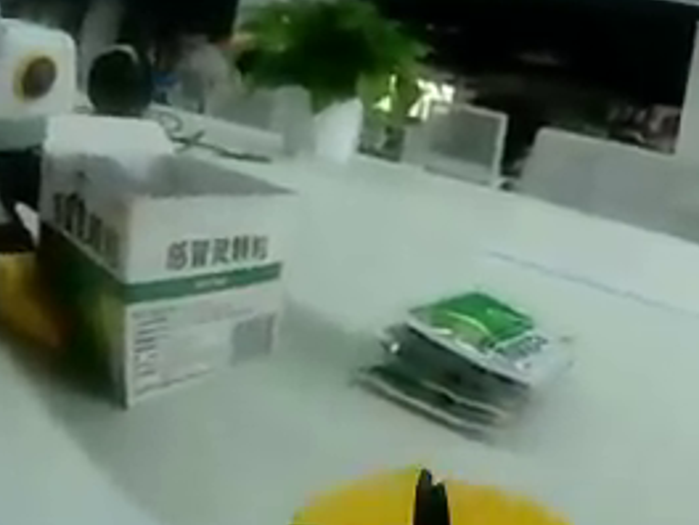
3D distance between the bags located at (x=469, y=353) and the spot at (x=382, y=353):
0.063 meters.
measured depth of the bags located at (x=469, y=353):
0.216 meters.
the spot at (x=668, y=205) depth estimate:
1.044 meters.
